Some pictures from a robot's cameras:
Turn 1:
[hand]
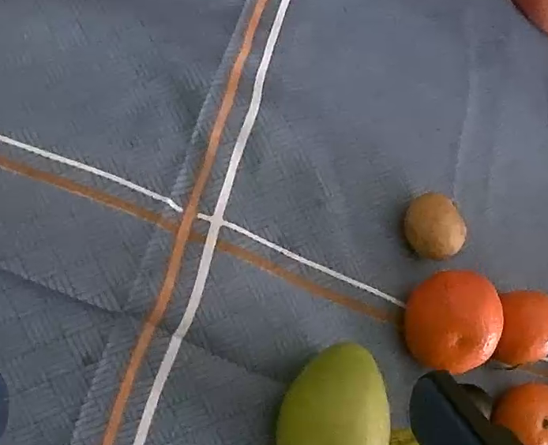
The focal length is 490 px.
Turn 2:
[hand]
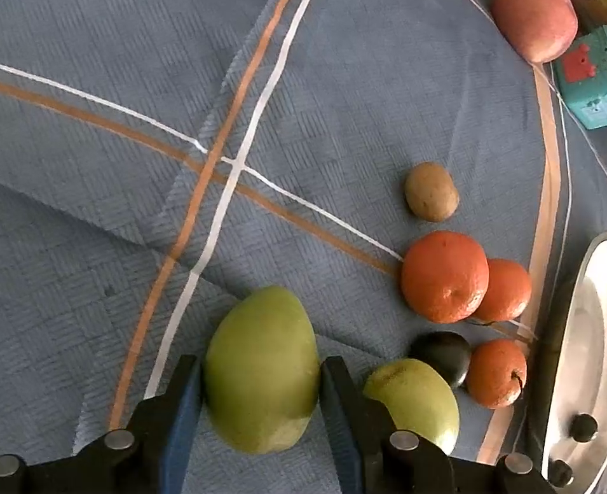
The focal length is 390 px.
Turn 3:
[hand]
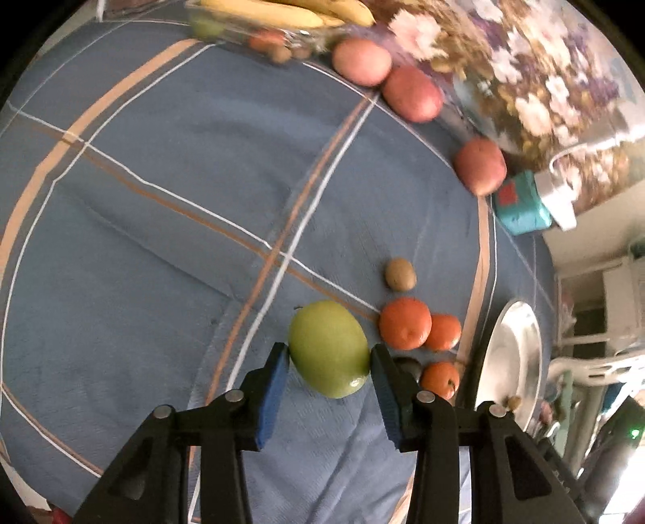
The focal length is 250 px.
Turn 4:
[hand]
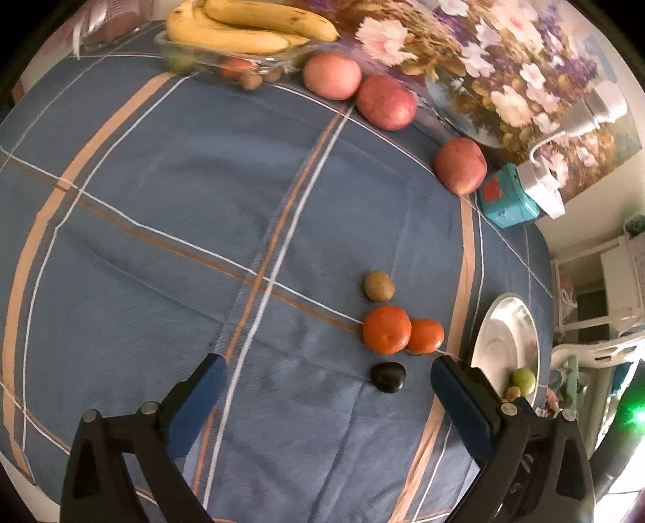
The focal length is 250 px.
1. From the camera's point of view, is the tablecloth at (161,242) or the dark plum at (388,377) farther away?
The dark plum.
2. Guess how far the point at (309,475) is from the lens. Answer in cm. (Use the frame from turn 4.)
15.8 centimeters.
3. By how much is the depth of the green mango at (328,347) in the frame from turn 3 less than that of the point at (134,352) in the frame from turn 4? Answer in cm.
2.2 centimeters.
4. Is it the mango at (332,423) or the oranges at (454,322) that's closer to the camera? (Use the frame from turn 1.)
The mango.
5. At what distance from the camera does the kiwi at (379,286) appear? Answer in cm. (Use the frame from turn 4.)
19.8 centimeters.
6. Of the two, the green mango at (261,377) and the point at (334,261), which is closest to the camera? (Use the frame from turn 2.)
The green mango at (261,377).
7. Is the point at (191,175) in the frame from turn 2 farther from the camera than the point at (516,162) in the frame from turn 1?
No.
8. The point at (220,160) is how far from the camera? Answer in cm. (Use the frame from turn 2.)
13.8 centimeters.
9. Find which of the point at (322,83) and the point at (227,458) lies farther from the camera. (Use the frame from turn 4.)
The point at (322,83).
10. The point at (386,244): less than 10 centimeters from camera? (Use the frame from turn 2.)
No.
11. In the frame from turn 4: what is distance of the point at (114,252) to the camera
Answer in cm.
13.7 centimeters.
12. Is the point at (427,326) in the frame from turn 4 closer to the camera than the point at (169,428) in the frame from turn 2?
No.
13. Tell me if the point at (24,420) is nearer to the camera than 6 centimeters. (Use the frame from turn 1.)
No.
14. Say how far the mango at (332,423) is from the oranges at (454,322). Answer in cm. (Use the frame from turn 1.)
6.0 centimeters.
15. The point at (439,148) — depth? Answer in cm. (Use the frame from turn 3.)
27.3 centimeters.
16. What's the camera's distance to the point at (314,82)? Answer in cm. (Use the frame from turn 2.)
16.0 centimeters.
